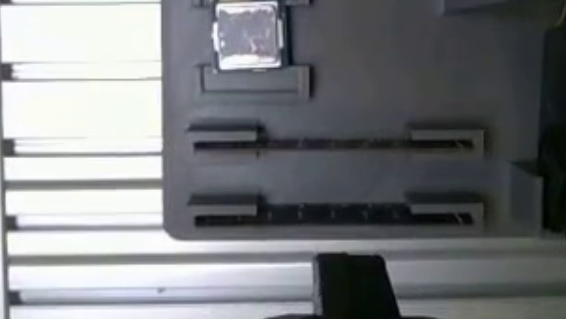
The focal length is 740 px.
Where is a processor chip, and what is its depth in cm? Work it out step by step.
Pixel: (248, 25)
Edge pixels: (212, 35), (283, 35)
Apparent size = 283 - 212 = 71 px
Real size ≈ 3.5 cm
Distance = focal length × real size / apparent size = 740 × 3.5 / 71 = 36.5 cm
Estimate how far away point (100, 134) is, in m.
0.385
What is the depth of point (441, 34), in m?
0.376
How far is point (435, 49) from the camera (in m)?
0.376
